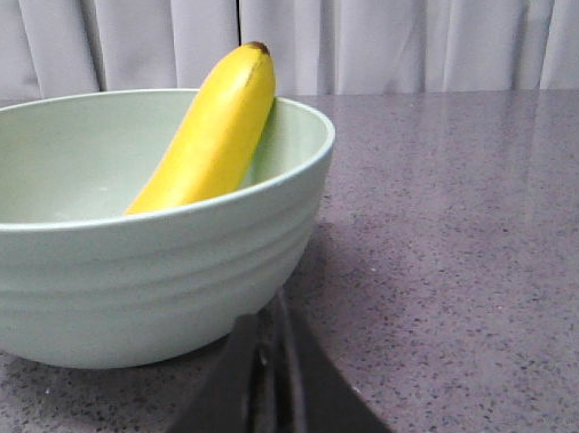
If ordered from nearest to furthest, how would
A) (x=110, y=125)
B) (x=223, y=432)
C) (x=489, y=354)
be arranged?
(x=223, y=432)
(x=489, y=354)
(x=110, y=125)

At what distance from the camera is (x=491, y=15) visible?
71.1 cm

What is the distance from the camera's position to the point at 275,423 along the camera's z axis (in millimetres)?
98

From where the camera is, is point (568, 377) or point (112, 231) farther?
point (568, 377)

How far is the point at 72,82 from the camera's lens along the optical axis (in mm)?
765

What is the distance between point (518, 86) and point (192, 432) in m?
0.778

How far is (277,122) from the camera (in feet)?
1.033

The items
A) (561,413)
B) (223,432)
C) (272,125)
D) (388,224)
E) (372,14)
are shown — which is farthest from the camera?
(372,14)

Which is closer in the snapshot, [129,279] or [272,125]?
[129,279]

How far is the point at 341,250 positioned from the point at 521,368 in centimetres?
12.8

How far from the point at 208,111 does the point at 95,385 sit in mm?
143

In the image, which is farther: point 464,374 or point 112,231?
point 464,374

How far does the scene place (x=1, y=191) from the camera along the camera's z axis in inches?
11.80

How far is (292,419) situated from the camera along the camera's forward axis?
77 millimetres

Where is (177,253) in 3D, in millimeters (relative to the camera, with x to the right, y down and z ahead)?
(-36, 12, 182)

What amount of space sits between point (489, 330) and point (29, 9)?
27.48 inches

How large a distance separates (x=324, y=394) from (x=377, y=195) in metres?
0.358

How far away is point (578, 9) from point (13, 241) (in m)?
0.739

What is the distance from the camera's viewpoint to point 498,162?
494 millimetres

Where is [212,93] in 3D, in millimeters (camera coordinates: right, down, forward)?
(-41, -65, 295)

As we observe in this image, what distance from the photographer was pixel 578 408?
0.232m

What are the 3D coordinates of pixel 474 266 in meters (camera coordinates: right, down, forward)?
(0.106, 0.029, 0.333)

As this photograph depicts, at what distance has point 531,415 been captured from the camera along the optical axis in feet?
0.751
